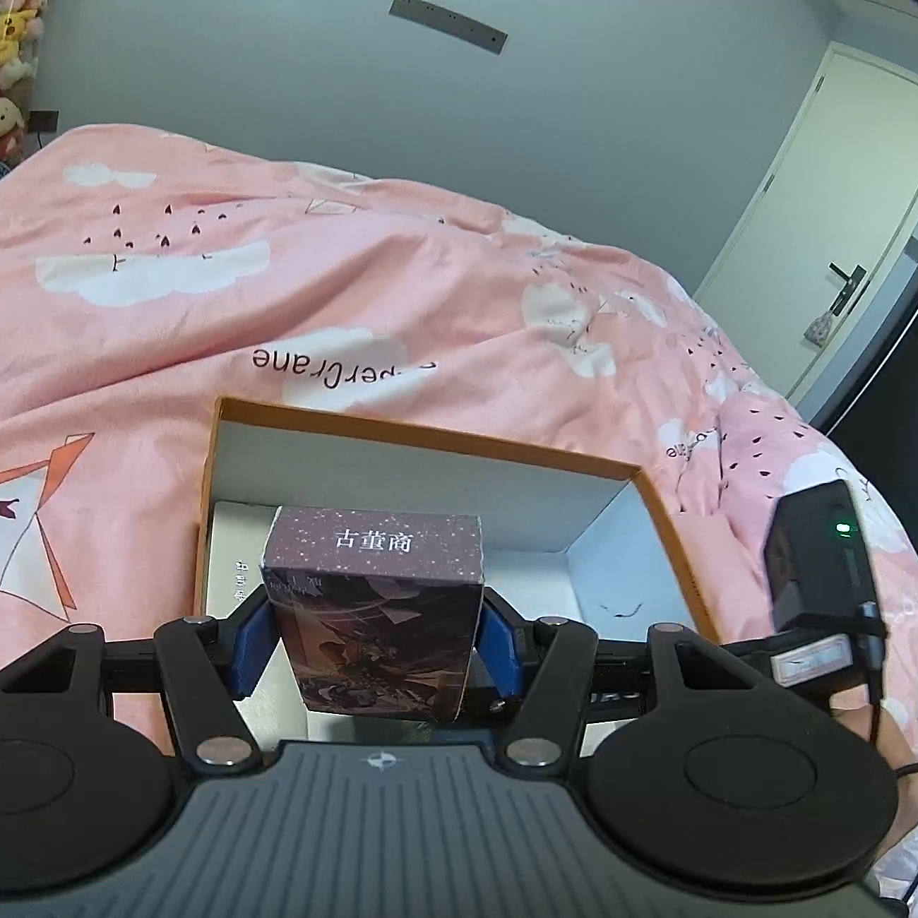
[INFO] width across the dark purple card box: 0.050 metres.
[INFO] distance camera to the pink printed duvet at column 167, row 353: 0.374 metres.
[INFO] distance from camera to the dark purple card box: 0.120 metres.
